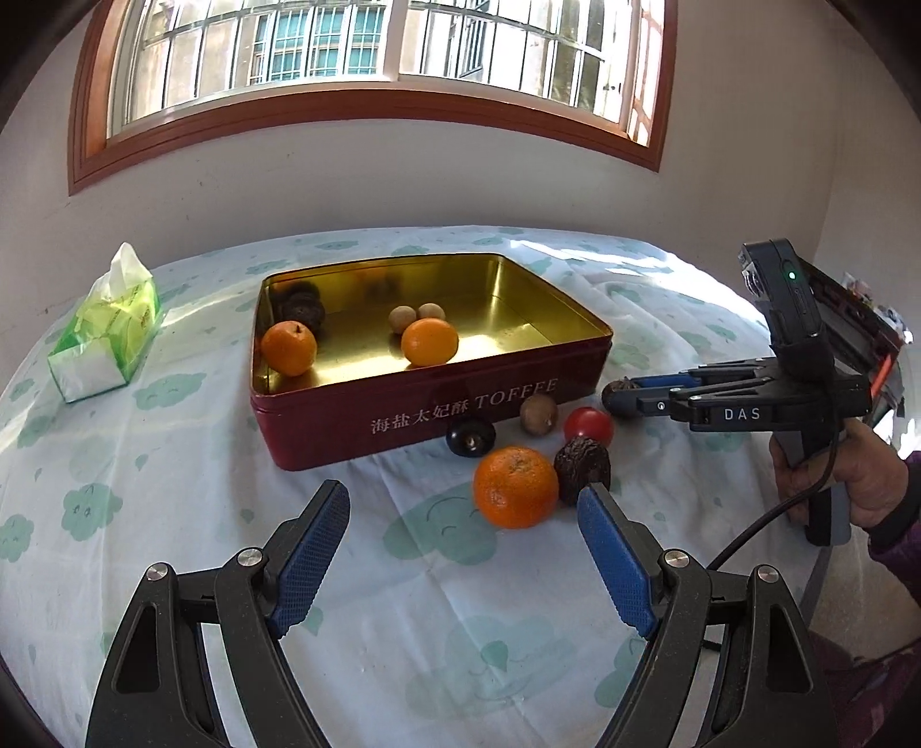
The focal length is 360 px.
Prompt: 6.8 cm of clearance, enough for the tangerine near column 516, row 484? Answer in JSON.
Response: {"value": true}

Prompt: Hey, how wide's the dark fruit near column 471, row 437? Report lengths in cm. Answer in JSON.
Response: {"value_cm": 2.6}

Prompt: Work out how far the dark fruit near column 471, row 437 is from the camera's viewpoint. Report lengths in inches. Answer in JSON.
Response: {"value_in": 7.4}

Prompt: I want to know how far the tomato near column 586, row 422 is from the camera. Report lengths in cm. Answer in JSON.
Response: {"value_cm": 19.6}

